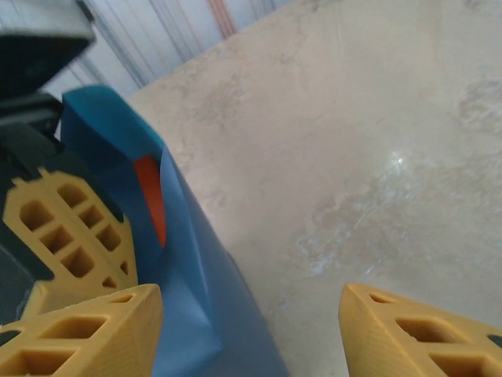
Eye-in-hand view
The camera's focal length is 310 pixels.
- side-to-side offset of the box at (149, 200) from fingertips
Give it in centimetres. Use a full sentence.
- For the fingers to line up with the box at (149, 200), the hand should shift 6.0 cm to the left.
